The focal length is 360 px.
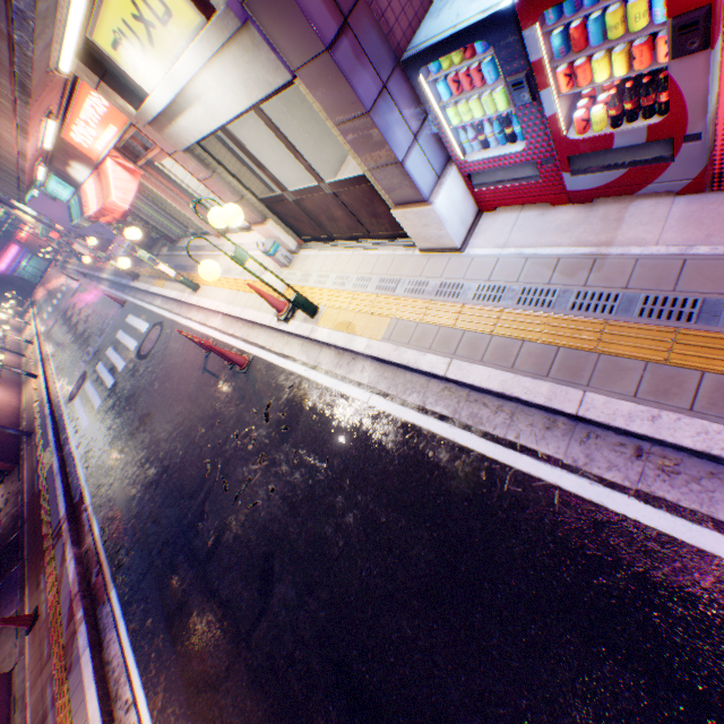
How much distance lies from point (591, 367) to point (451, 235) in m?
2.28

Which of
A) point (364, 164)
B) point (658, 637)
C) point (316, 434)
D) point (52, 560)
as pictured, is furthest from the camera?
point (52, 560)

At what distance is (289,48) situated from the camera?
3176mm

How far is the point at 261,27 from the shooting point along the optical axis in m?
3.12

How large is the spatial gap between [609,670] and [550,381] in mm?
2139

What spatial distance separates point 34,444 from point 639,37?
1993 centimetres

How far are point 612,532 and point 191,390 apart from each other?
8116 millimetres

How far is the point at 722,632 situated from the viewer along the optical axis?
7.51 ft

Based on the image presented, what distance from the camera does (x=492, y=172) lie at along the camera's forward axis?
4.19 metres

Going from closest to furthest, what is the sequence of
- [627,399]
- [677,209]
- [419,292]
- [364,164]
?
[627,399]
[677,209]
[364,164]
[419,292]

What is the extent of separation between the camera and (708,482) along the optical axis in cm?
260

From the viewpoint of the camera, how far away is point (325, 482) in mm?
4781

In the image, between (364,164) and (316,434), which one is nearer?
(364,164)

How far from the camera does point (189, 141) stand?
5.44 meters

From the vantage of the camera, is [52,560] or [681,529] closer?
[681,529]

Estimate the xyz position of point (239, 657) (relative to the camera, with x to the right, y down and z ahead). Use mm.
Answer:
(-1497, 3607, 4414)

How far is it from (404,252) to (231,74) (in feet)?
9.72

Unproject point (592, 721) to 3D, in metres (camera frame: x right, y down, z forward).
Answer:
(1.57, 2.44, 2.46)

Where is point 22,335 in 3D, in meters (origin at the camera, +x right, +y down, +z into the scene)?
(-34.16, -2.67, 36.38)

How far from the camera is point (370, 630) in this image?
11.8 ft

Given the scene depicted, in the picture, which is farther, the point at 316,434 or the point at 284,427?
the point at 284,427

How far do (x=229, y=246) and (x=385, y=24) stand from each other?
799 centimetres

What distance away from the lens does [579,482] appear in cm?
308
